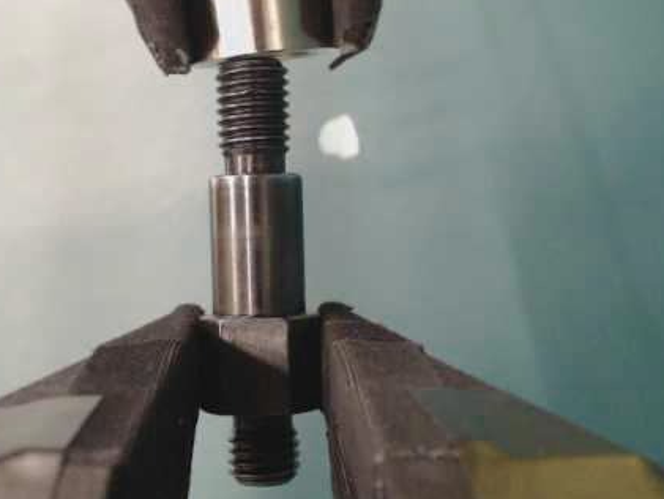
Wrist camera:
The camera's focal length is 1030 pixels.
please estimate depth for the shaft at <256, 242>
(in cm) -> About 15.8 cm.
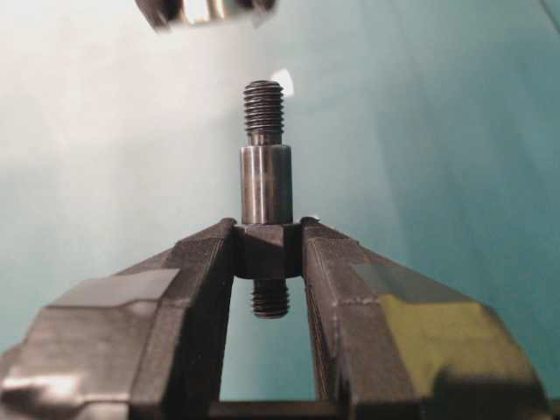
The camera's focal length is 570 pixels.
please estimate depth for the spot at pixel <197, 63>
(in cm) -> About 33.1 cm.
